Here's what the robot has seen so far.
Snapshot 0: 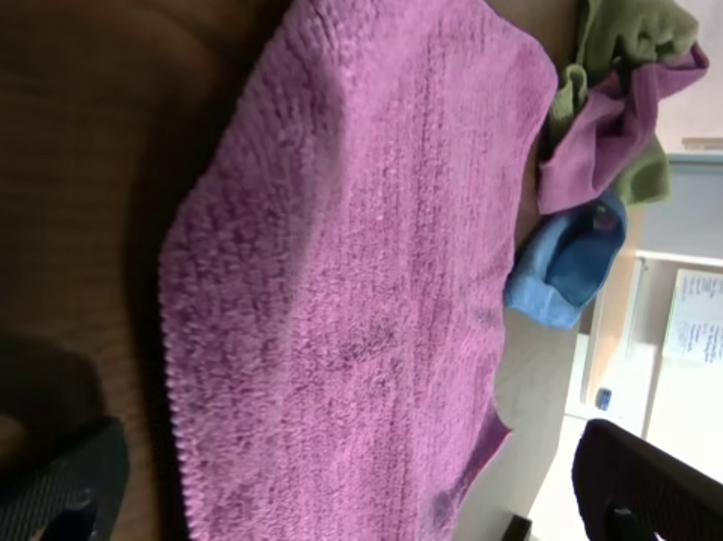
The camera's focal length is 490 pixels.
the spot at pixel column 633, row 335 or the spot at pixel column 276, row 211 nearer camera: spot at pixel column 276, row 211
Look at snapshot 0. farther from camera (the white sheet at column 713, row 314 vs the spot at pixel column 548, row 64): white sheet at column 713, row 314
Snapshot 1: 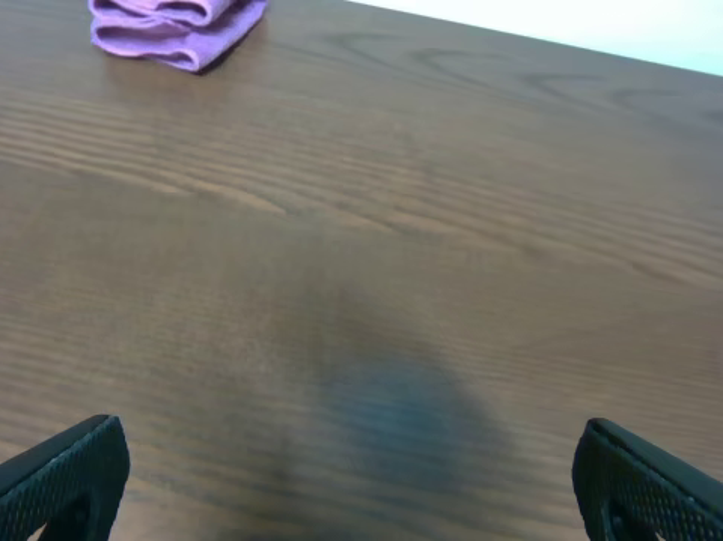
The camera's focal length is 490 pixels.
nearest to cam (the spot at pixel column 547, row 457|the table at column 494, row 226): spot at pixel column 547, row 457
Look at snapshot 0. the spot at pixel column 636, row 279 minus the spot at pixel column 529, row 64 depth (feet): 9.7
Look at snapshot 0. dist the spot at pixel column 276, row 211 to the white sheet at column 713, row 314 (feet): 12.1
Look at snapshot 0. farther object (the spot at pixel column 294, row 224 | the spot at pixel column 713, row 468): spot at pixel column 713, row 468
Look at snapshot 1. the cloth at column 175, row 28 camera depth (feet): 1.3
